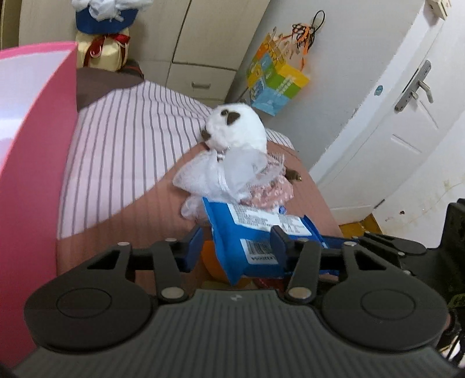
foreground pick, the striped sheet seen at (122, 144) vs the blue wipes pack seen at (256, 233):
The blue wipes pack.
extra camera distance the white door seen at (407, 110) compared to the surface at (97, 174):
35.3 centimeters.
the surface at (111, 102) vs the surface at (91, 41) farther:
The surface at (91, 41).
